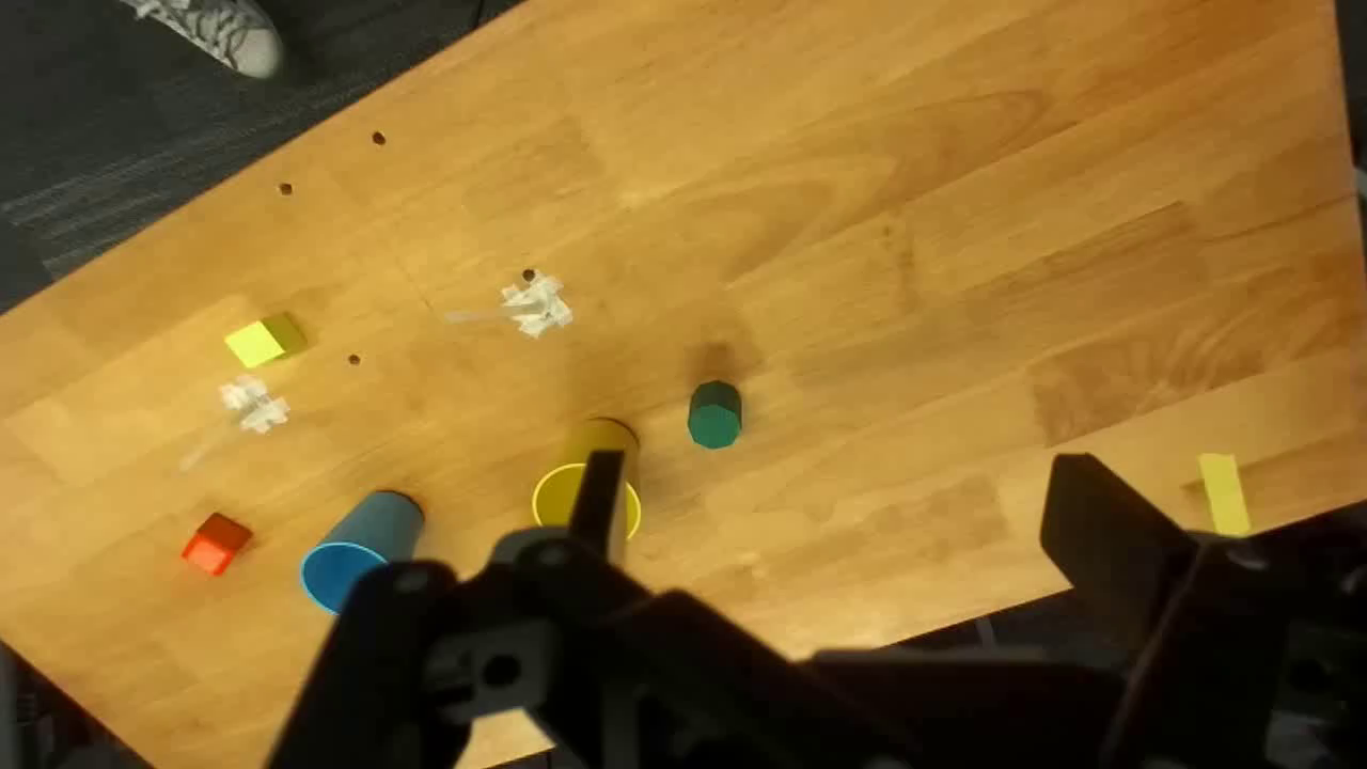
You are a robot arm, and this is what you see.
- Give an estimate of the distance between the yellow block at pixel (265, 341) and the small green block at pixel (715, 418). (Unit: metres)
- 0.330 m
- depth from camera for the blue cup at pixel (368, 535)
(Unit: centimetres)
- 59.8 cm
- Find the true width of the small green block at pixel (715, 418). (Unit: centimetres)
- 3.9 cm
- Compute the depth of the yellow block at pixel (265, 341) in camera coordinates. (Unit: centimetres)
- 56.8 cm
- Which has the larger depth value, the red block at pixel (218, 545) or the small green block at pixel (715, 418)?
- the red block
